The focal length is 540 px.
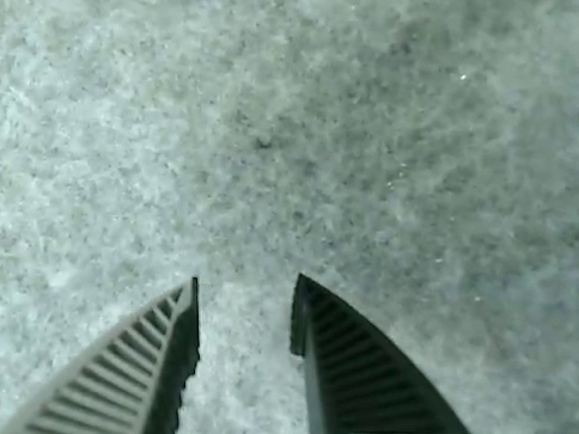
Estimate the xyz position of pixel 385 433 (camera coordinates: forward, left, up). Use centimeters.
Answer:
(8.3, -1.4, -3.2)

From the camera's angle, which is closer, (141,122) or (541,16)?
(541,16)

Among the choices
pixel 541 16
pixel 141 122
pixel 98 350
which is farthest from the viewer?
pixel 141 122

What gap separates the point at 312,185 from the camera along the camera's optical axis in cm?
13.8

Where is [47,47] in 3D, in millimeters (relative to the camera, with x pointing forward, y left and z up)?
(147, 67, 47)

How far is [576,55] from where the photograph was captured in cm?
12.4

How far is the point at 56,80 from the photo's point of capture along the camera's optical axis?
0.484 ft

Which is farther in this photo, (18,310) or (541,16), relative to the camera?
(18,310)

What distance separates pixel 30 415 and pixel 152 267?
7.0cm

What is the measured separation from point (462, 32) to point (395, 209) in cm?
4.4

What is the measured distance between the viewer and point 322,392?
0.303 ft

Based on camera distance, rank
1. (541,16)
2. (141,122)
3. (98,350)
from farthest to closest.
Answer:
(141,122) > (541,16) > (98,350)

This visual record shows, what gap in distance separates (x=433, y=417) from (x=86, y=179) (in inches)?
4.35

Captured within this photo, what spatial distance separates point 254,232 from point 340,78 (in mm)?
45

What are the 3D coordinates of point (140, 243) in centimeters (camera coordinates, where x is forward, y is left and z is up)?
(14.9, 4.2, -0.7)

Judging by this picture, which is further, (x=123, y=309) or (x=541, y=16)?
(x=123, y=309)

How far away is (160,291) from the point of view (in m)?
0.150

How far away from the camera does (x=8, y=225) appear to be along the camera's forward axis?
15.7cm

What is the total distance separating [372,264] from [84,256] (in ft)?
0.267

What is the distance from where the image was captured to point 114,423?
8.1cm

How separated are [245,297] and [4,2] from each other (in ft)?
0.352

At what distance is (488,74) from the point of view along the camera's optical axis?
12.7 centimetres

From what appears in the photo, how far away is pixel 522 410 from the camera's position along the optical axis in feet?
0.443
